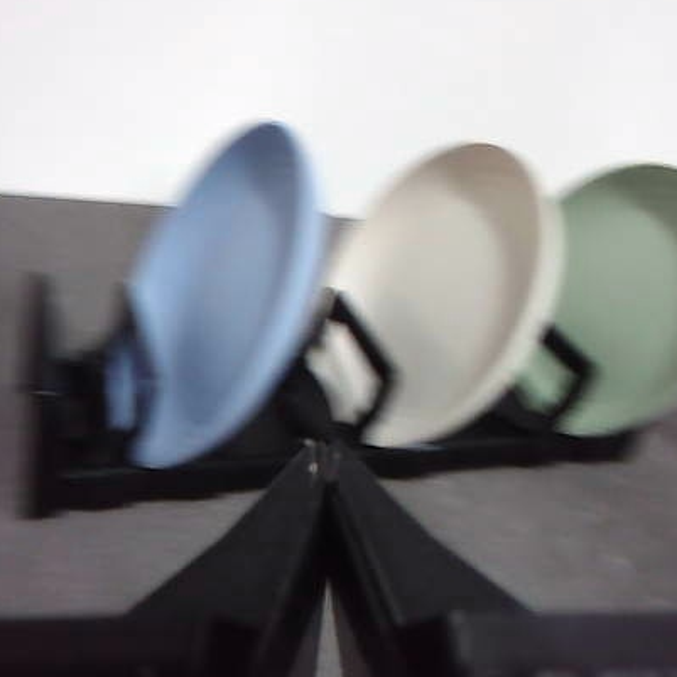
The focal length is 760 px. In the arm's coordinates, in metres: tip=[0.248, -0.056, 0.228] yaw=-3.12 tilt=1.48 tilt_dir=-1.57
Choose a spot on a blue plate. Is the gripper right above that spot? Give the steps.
Blue plate: at (223, 279)
Going straight down, the gripper lands: below the image
Gap right in the image ≈ -0.039 m
Gap up in the image ≈ 0.306 m
Image right, in the arm's axes = (cos(yaw), sin(yaw)) = (cos(-3.12), sin(-3.12)) = (-1.000, -0.022)
Image up, in the arm's axes = (-sin(yaw), cos(yaw)) = (0.022, -1.000)
Move = gap right * image right + gap up * image up = -0.039 * (-1.000, -0.022) + 0.306 * (0.022, -1.000) = (0.046, -0.305) m
Target = tip + move = (0.248, -0.056) + (0.046, -0.305) = (0.294, -0.361) m
Length of the move = sqrt(0.046^2 + (-0.305)^2) = 0.308 m
Lined up (within 0.02 m)? 0.308 >= 0.02, so no
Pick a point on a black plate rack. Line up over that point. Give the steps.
Black plate rack: at (78, 465)
Going straight down, the gripper lands: below the image
Gap right in the image ≈ -0.091 m
Gap up in the image ≈ 0.220 m
Image right, in the arm's axes = (cos(yaw), sin(yaw)) = (cos(-3.12), sin(-3.12)) = (-1.000, -0.022)
Image up, in the arm's axes = (-sin(yaw), cos(yaw)) = (0.022, -1.000)
Move = gap right * image right + gap up * image up = -0.091 * (-1.000, -0.022) + 0.220 * (0.022, -1.000) = (0.096, -0.218) m
Target = tip + move = (0.248, -0.056) + (0.096, -0.218) = (0.344, -0.274) m
Length of the move = sqrt(0.096^2 + (-0.218)^2) = 0.238 m
Lined up before the move (within 0.02 m)? 0.238 >= 0.02, so no
